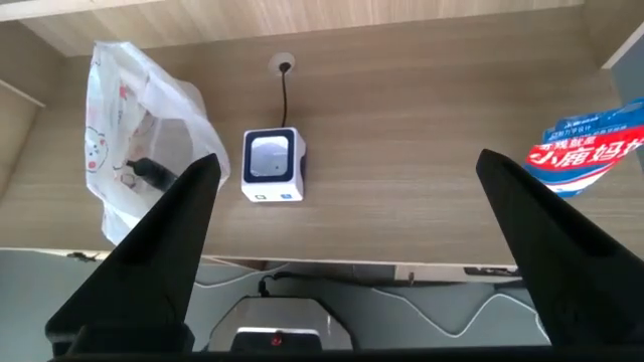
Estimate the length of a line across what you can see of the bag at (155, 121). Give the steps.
Physical span ≈ 22.4 cm
Edge pixels: (85, 153), (202, 101)
Span in pixels = sqrt((202 - 85)^2 + (153 - 101)^2) = 128 px
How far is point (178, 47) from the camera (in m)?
0.754
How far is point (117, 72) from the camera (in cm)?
58.2
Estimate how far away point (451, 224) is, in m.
0.511
